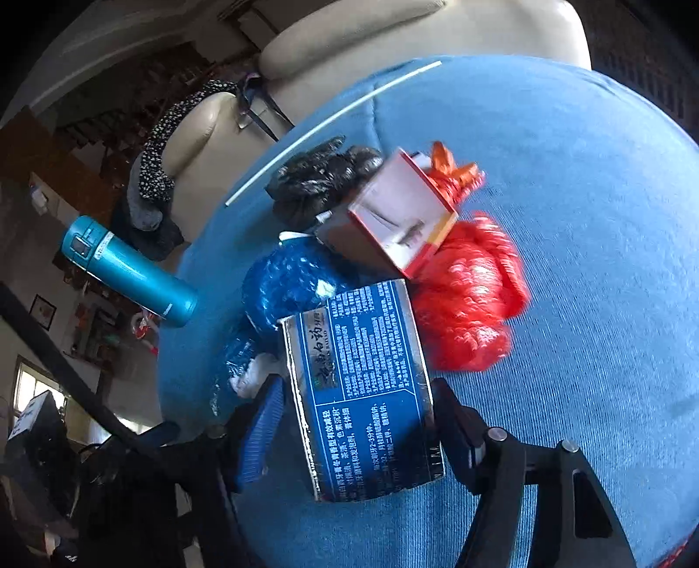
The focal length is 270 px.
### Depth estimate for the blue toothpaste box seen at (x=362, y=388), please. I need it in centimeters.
9.7 cm.

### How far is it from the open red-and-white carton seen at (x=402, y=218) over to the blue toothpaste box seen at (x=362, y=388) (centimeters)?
7.5 cm.

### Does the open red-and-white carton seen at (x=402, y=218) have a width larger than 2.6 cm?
Yes.

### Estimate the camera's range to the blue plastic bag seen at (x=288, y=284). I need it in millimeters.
132 mm.

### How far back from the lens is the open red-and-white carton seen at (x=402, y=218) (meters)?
0.116 m.

